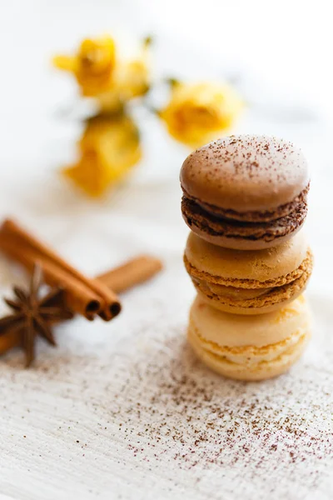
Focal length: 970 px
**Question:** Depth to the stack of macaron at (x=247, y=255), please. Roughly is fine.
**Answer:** 348mm

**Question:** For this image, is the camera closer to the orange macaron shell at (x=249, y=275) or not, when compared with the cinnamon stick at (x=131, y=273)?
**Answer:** Yes

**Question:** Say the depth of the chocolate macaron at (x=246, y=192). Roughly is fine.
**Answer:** 325mm

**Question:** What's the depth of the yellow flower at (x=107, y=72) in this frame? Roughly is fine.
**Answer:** 455mm

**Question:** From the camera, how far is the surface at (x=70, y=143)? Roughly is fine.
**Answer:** 546mm

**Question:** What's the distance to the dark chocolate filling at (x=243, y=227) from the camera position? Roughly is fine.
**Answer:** 332mm

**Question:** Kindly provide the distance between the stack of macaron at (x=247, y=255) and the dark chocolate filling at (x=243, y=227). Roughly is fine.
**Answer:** 19mm

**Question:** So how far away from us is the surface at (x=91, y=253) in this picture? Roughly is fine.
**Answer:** 454mm

